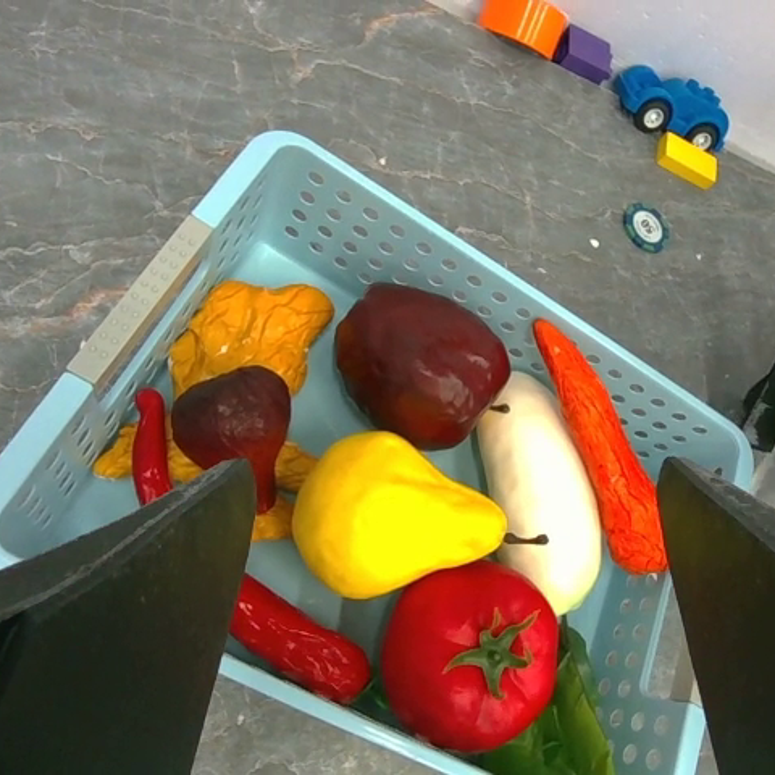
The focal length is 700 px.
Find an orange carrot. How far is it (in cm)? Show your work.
Location: (622, 485)
Endpoints: (569, 339), (651, 572)
Apparent span = √((651 − 569)² + (572 − 339)²) = 247 px
Real span ≈ 12.4 cm
Distance from the camera = focal length × real span / apparent span = 700 × 12.4 / 247 = 35.1 cm
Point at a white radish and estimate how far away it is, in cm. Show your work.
Location: (541, 493)
Endpoints: (519, 372), (561, 614)
Apparent span = √((561 − 519)² + (614 − 372)²) = 246 px
Real span ≈ 12.4 cm
Distance from the camera = focal length × real span / apparent span = 700 × 12.4 / 246 = 35.3 cm
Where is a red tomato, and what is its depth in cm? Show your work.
Location: (470, 641)
Endpoints: (387, 628), (552, 683)
Apparent span = √((552 − 387)² + (683 − 628)²) = 174 px
Real span ≈ 7.6 cm
Distance from the camera = focal length × real span / apparent span = 700 × 7.6 / 174 = 30.6 cm
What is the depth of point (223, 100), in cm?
39.9
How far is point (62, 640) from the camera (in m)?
0.078
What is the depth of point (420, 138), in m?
0.453
